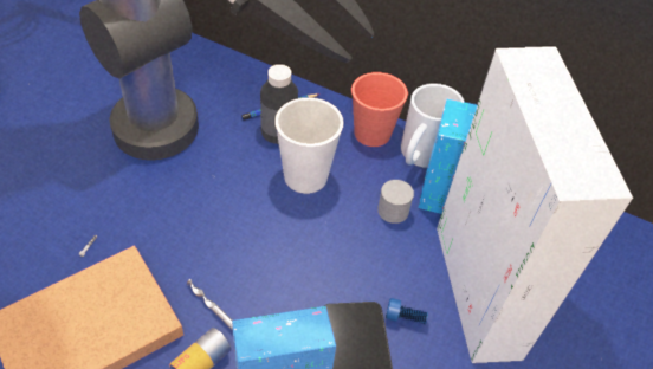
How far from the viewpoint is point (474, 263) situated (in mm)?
729

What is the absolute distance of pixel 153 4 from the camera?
759mm

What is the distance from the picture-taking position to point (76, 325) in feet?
2.365

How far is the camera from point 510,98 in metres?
0.613

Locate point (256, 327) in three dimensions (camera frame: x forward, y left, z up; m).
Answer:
(0.565, 0.060, -0.122)

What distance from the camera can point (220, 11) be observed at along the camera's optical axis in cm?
140.1

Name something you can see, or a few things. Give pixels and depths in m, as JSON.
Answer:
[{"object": "bolt", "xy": [405, 311], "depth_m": 0.769}, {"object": "bottle", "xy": [275, 99], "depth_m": 0.884}, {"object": "battery", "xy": [200, 357], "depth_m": 0.701}]

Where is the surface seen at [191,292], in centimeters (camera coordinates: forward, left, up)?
(78.5, 16.2, -13.0)

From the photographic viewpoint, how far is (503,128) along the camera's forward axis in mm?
633

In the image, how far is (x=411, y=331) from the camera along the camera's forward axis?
774mm

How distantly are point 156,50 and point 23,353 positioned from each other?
14.94 inches

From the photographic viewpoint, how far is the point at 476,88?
3.975ft
